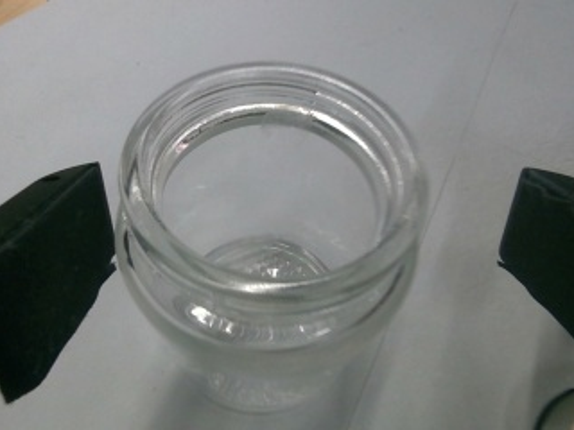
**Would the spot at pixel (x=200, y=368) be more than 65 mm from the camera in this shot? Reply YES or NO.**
YES.

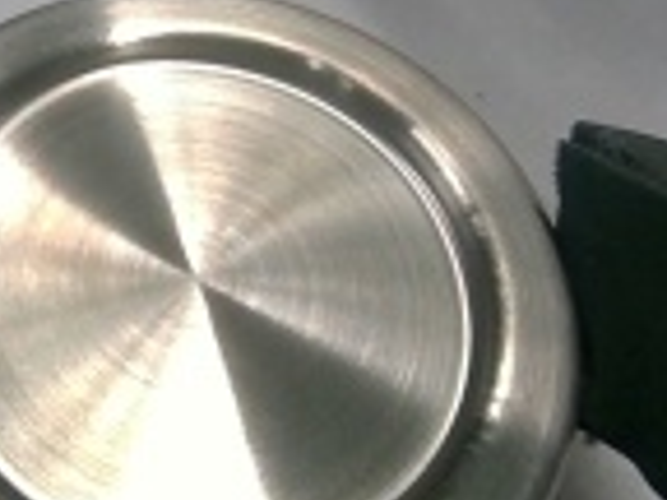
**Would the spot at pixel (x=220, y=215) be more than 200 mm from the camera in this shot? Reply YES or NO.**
NO.

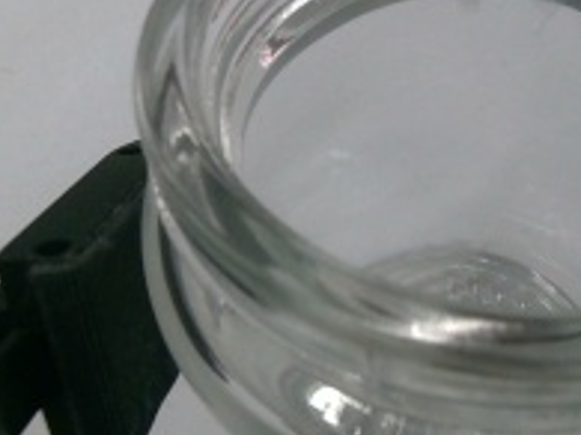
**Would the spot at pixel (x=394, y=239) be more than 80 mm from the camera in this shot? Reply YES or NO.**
YES.

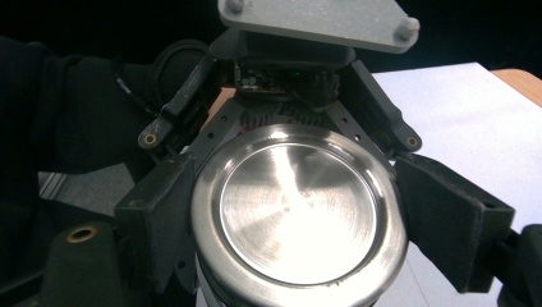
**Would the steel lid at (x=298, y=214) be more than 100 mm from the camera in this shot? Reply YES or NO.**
NO.

